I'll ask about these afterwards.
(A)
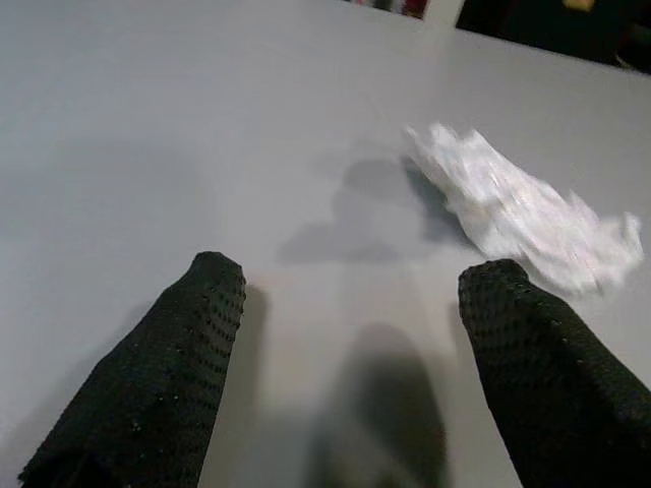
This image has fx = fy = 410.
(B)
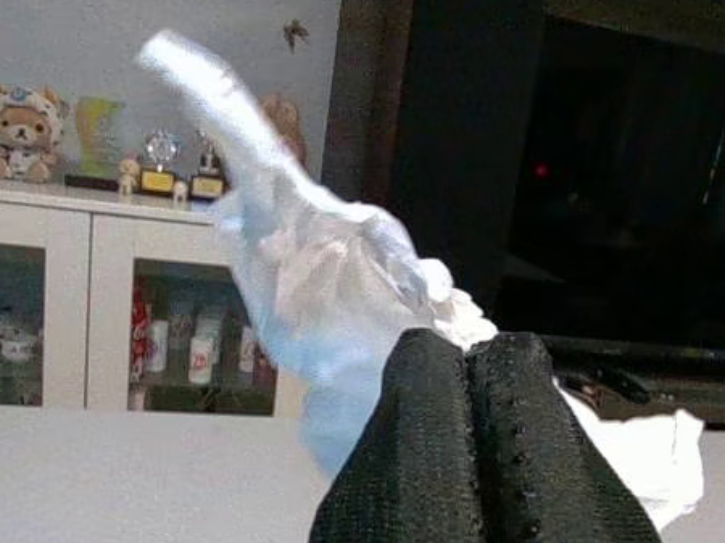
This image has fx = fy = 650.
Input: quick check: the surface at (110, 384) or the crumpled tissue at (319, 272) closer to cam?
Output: The crumpled tissue at (319, 272).
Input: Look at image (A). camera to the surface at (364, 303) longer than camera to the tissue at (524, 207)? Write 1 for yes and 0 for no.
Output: 0
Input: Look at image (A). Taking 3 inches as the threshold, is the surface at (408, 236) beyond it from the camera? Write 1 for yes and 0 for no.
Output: 1
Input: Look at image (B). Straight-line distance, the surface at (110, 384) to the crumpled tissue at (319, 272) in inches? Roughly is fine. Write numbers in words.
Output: Forty inches.
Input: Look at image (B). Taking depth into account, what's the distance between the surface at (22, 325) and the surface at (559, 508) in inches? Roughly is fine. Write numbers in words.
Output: Forty-five inches.
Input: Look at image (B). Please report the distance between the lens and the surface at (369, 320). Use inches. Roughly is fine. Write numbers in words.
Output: Five inches.
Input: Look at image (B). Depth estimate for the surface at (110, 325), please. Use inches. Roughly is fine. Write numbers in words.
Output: Forty-one inches.
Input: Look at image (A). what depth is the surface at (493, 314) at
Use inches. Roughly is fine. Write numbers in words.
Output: Three inches.
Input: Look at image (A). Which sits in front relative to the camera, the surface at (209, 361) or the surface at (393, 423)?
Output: The surface at (209, 361).
